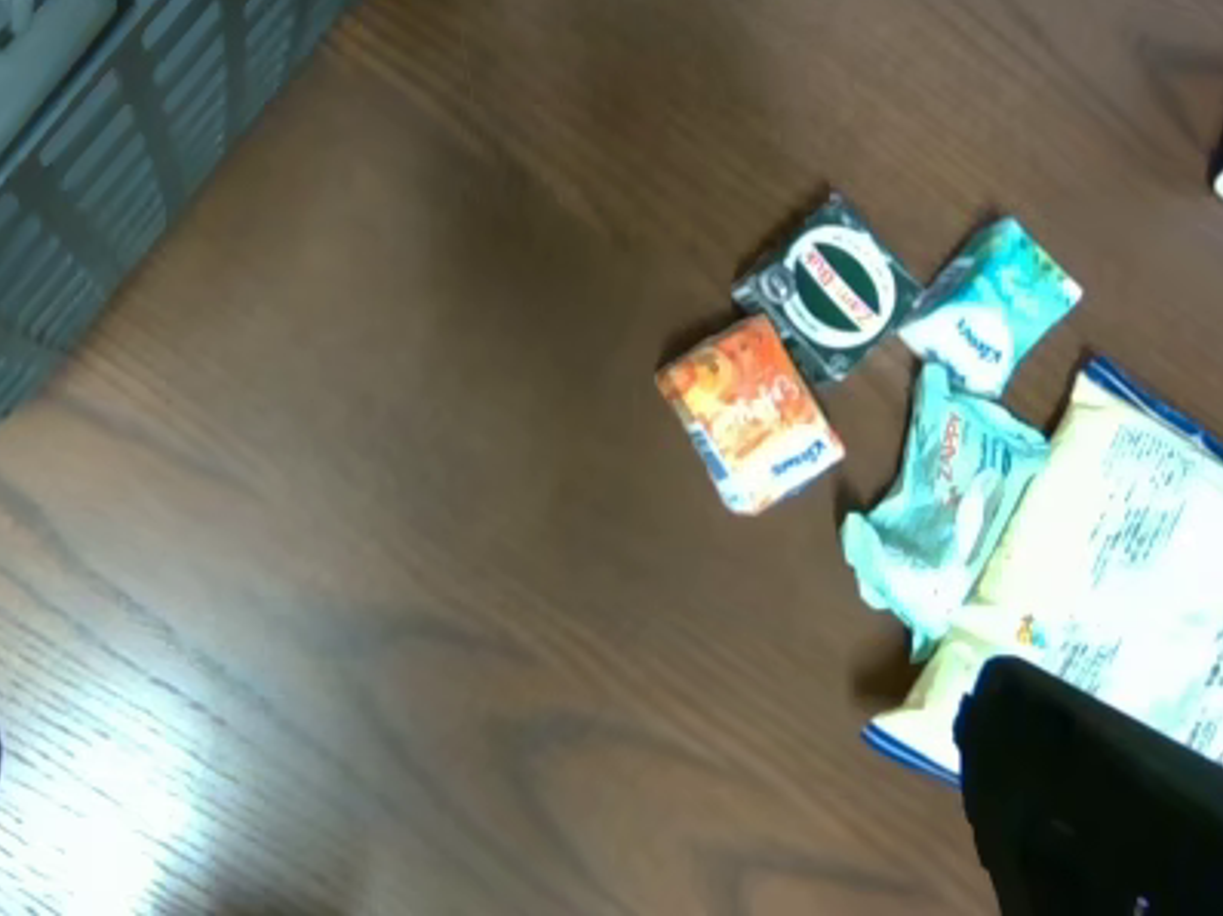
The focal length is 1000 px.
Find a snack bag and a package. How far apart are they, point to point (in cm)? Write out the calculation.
Snack bag: pixel (923, 545), depth ≈ 43.7 cm
Package: pixel (1160, 560), depth ≈ 42.1 cm
Gap across the image ≈ 9.4 cm
Depth gap = 43.7 − 42.1 = 1.6 cm
Straight-line distance = √(gap across the image² + depth gap²) = √(9.4² + 1.6²) = 9.5 cm
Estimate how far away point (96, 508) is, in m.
0.415
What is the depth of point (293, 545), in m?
0.426
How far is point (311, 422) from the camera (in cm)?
43.3
